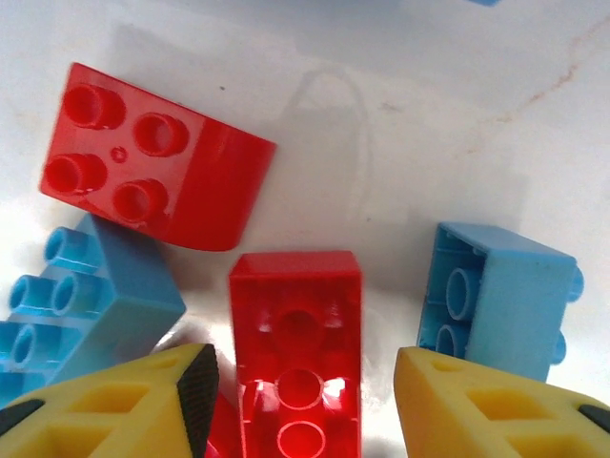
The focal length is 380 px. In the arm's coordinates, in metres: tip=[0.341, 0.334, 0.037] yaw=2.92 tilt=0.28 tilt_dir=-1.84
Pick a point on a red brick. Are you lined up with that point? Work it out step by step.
Red brick: at (297, 352)
Going straight down, the gripper lands at: (308, 361)
Gap right in the picture ~ -0.004 m
Gap up in the picture ~ 0.002 m
Picture right, in the arm's axes = (cos(yaw), sin(yaw)) = (cos(2.92), sin(2.92)) = (-0.976, 0.220)
Picture up, in the arm's axes = (-sin(yaw), cos(yaw)) = (-0.220, -0.976)
Move = gap right * picture right + gap up * picture up = -0.004 * (-0.976, 0.220) + 0.002 * (-0.220, -0.976) = (0.003, -0.003) m
Goal = tip + move = (0.341, 0.334) + (0.003, -0.003) = (0.344, 0.331) m
Length of the move = sqrt(0.003**2 + (-0.003)**2) = 0.004 m
Lined up (within 0.02 m)? 0.004 < 0.02, so yes
